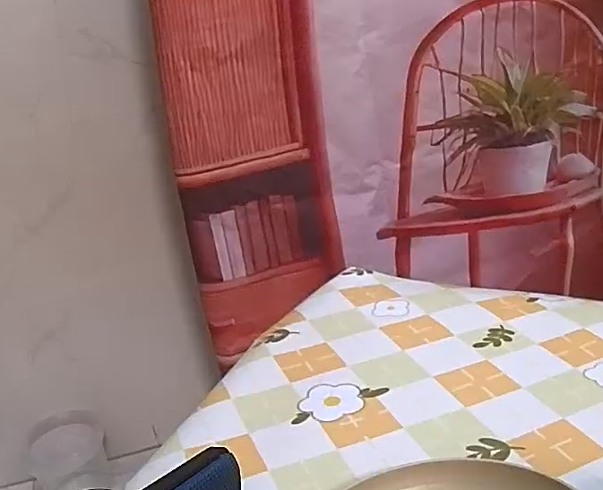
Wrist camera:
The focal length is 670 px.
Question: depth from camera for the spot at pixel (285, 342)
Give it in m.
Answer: 0.664 m

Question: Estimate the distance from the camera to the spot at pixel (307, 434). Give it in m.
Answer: 0.517 m

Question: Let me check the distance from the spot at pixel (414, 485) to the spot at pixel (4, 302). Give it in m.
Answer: 1.003 m

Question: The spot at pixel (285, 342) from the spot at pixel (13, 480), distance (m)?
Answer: 0.969 m

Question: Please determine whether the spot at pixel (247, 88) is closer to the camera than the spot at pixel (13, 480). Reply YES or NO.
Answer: YES

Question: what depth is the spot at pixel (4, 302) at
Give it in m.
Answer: 1.187 m

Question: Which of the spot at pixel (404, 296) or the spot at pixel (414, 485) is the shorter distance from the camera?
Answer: the spot at pixel (414, 485)

